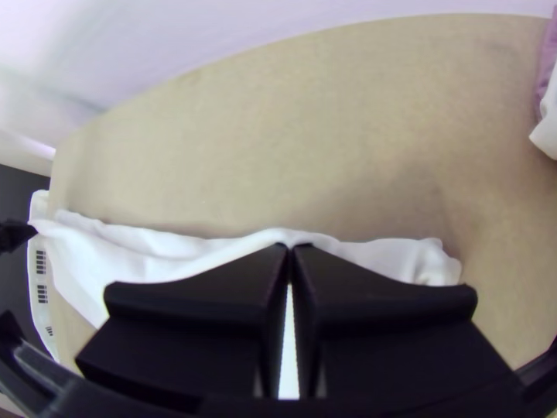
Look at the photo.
Operator: From where the camera is, is pixel (x=90, y=183) the more distant one compared to pixel (x=405, y=208)? Write 1 for yes and 0 for no.
Robot: 1
Operator: closer to camera: pixel (x=248, y=93) or pixel (x=104, y=97)? Reply in plain English.
Robot: Pixel (x=248, y=93) is in front.
Operator: Quick one: depth of pixel (x=445, y=125), in inches? Reply in plain English.
Robot: 5.6 inches, roughly.
Operator: Quick one: depth of pixel (x=360, y=89), in inches? Reply in plain English.
Robot: Depth: 6.8 inches.
Operator: What distance is pixel (x=481, y=173) from the camera at, in inches? Reply in plain English.
Robot: 5.1 inches, roughly.
Operator: distance pixel (x=360, y=89) and pixel (x=445, y=125)
(Unit: inches) Reply in plain English.
Robot: Around 2.6 inches, point to point.
